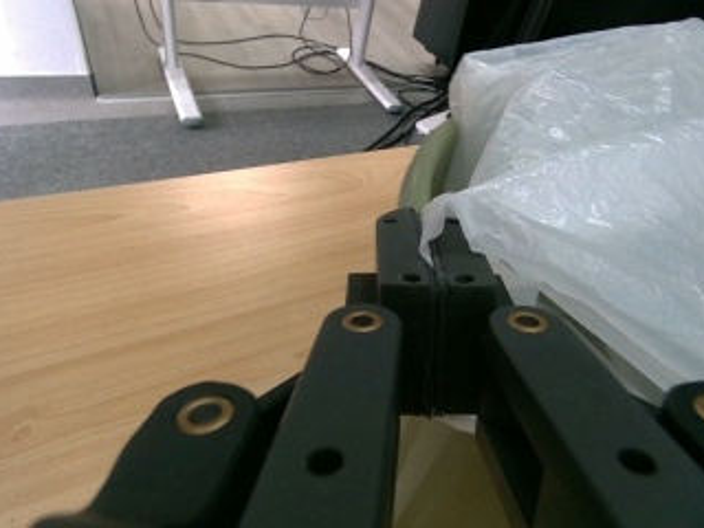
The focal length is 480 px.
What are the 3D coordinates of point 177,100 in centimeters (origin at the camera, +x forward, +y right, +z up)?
(160.8, -56.9, 53.8)

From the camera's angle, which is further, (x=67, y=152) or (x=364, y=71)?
(x=364, y=71)

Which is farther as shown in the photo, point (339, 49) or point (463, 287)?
point (339, 49)

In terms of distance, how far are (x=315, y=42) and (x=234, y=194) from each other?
1.958 meters

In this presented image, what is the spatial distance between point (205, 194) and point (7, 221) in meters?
0.144

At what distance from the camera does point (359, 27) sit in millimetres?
1958

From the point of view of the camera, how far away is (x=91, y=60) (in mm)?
1734

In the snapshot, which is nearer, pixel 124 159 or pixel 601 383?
pixel 601 383

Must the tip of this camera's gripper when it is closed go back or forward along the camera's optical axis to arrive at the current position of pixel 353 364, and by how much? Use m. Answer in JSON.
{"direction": "back", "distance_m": 0.040}

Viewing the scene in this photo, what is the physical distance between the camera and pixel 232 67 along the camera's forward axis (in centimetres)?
191.2

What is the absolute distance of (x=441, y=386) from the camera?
0.290 ft

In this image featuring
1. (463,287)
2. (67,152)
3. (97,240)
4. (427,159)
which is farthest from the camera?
(67,152)

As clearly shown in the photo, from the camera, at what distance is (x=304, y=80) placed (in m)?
1.944

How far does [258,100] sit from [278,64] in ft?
1.020

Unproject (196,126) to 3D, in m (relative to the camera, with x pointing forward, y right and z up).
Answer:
(1.594, -0.500, 0.448)

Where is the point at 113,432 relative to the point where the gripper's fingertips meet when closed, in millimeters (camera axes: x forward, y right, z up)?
(176, -149, -101)

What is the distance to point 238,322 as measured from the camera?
34.7 cm

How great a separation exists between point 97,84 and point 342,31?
3.818ft

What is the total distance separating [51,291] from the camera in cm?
34.1

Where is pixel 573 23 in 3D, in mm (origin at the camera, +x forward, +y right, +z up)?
(1348, 651, 710)

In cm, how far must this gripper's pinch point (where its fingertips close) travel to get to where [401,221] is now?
0.6

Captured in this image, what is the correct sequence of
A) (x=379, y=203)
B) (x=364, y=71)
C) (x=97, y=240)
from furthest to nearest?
(x=364, y=71)
(x=379, y=203)
(x=97, y=240)

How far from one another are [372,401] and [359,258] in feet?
1.147

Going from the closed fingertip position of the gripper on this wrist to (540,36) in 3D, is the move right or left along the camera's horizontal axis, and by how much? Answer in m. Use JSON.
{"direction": "right", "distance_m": 0.565}

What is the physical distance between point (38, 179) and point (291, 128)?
2.484ft

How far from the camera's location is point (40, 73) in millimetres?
1478

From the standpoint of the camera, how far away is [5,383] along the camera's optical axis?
0.293 m
